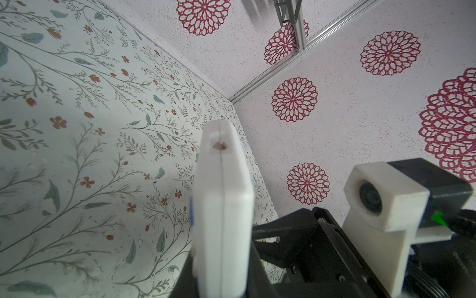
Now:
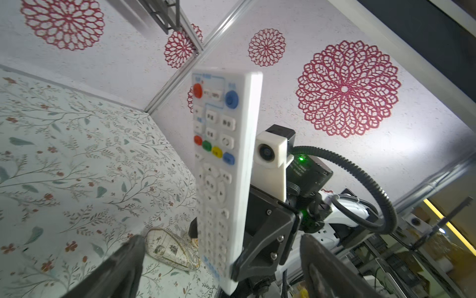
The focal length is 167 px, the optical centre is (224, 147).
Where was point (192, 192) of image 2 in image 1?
[259, 188]
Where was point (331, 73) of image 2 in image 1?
out of view
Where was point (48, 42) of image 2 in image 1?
[184, 26]
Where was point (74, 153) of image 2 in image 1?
[185, 119]
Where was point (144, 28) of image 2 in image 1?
[258, 20]
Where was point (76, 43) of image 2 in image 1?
[202, 29]
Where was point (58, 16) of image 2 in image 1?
[198, 4]
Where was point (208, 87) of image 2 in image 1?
moved
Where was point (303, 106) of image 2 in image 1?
[428, 133]
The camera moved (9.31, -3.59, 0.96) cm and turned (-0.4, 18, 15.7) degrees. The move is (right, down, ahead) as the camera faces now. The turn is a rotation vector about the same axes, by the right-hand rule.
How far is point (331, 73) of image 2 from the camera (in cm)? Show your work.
Same point in image 1: out of view, so can't triangulate
Depth by eye ≈ 68.3 cm
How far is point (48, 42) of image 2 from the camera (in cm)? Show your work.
Same point in image 1: (184, 26)
Lens distortion: small, but non-square pixels can throw off triangulation
Depth by eye ≈ 45.1 cm
